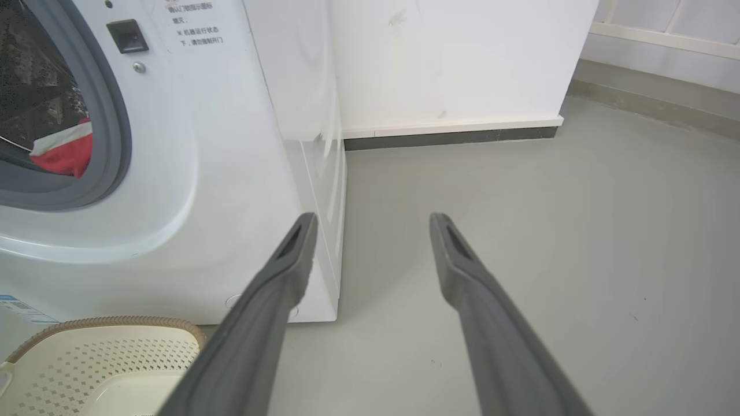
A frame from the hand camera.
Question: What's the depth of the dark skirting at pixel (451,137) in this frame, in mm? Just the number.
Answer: 914

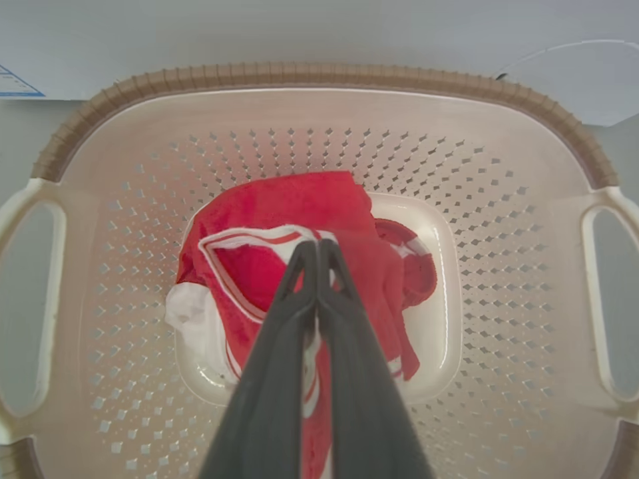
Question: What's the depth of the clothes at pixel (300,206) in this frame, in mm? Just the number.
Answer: 248

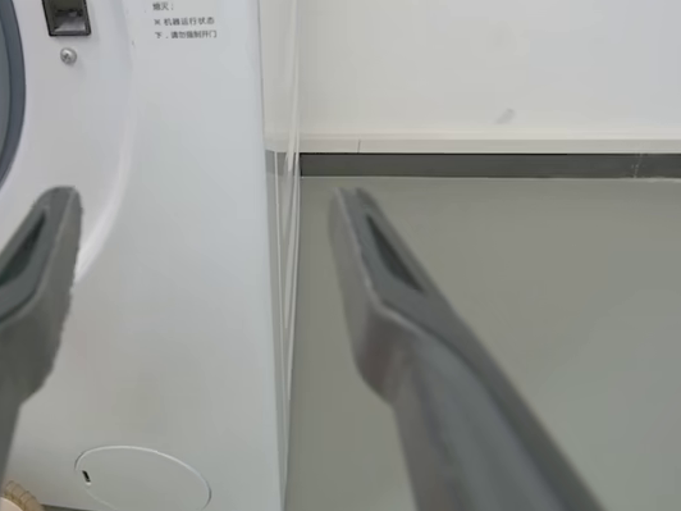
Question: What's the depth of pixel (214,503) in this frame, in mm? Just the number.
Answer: 552

